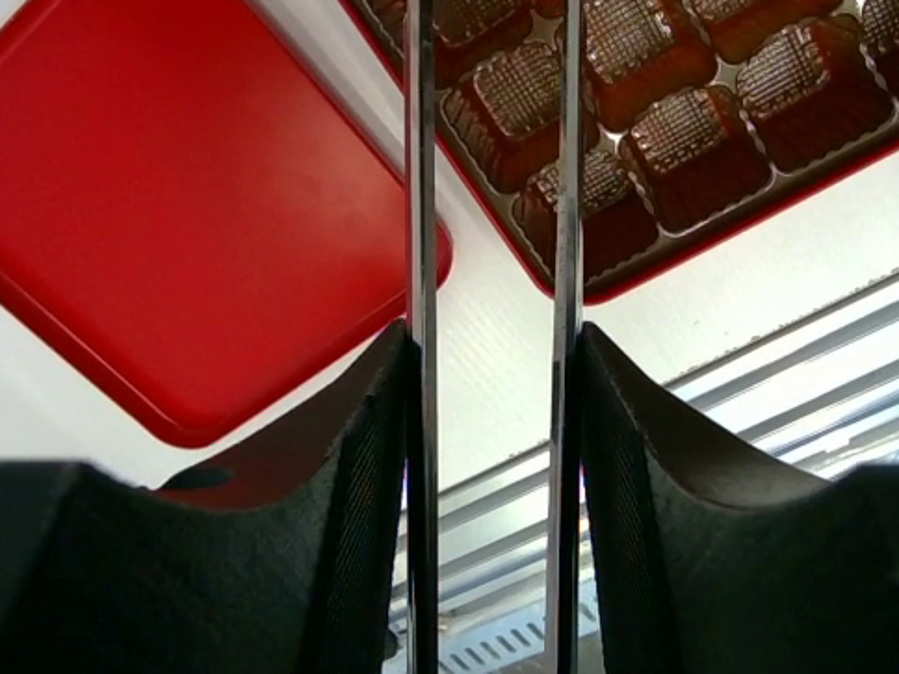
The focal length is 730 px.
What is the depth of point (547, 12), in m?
0.265
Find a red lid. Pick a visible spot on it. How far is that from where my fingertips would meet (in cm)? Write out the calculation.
Where the fingertips would meet: at (492, 344), depth ≈ 14.9 cm
Red lid: at (138, 168), depth ≈ 30.8 cm
Ahead = object depth − fingertip depth = 30.8 − 14.9 = 15.9 cm
Right of the fingertips ≈ -15.4 cm
Down from the fingertips ≈ -5.5 cm
Straight-line distance = √(ahead² + right² + down²) = √(15.9² + (-15.4)² + (-5.5)²) = 22.8 cm
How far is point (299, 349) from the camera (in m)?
0.346
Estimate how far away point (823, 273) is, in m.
0.318
